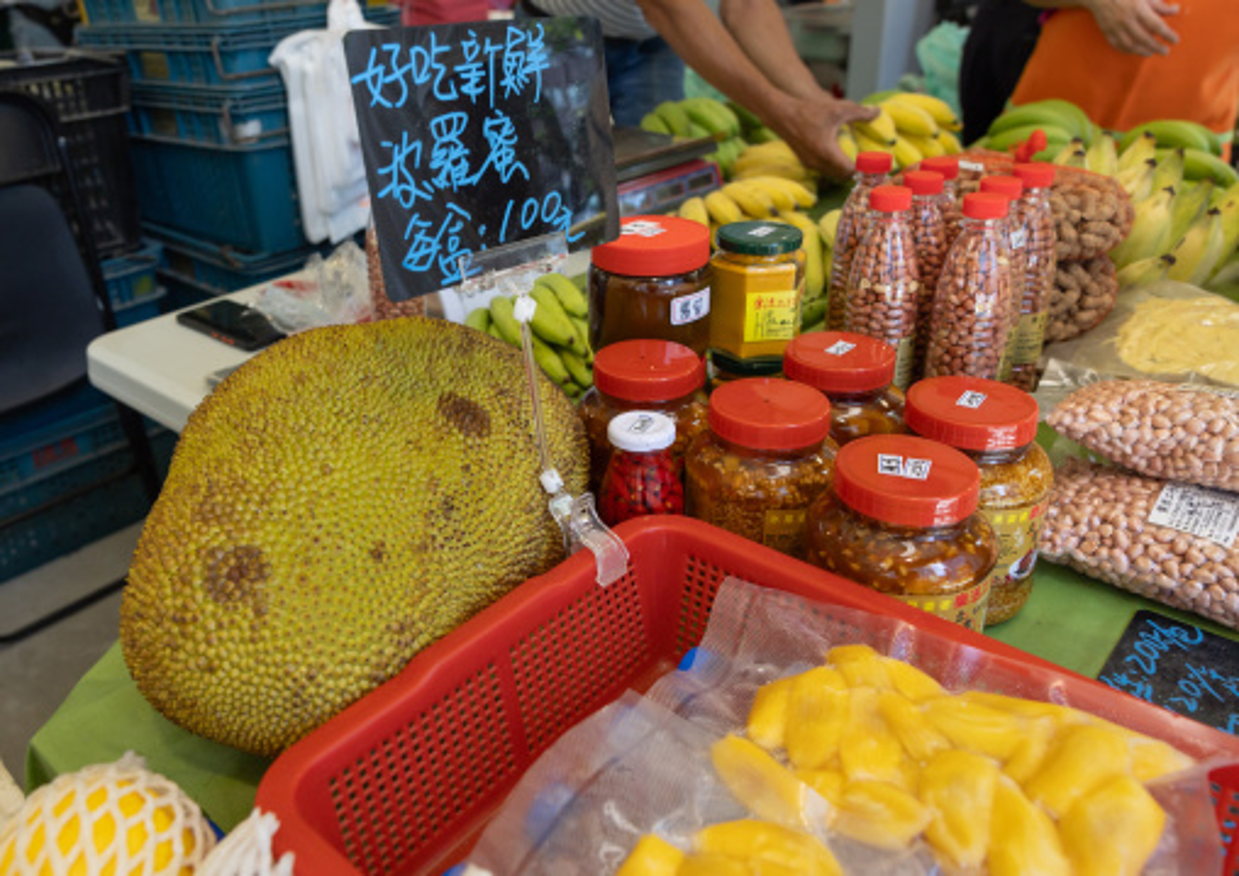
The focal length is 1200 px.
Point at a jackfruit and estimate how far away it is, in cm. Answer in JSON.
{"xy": [340, 523], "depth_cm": 69.1}
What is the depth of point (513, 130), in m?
0.750
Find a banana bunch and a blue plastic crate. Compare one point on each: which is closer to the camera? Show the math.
Banana bunch: pixel (547, 330), depth ≈ 109.5 cm
Blue plastic crate: pixel (220, 191), depth ≈ 206.3 cm
Depths: 109.5 < 206.3
Answer: banana bunch
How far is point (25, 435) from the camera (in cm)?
172.1
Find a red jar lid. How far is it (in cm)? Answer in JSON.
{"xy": [906, 481], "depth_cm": 70.8}
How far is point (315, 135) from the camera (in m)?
2.010
